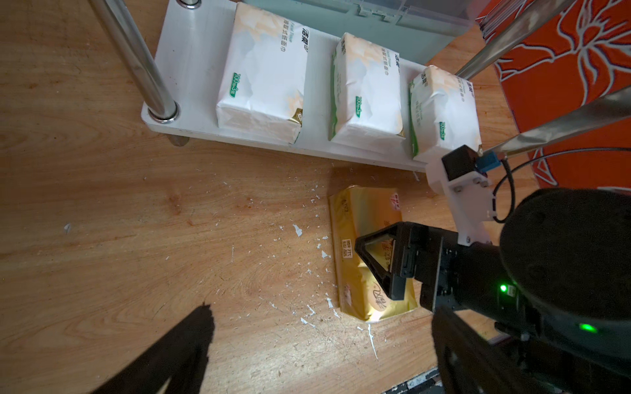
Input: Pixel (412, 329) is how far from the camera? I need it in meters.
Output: 0.349 meters
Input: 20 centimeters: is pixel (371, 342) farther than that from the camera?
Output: yes
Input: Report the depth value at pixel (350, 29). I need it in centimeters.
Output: 37.2 centimeters
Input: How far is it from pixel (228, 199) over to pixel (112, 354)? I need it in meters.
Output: 0.192 meters
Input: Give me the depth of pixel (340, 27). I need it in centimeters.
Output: 36.7 centimeters
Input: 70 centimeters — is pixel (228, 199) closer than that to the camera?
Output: yes
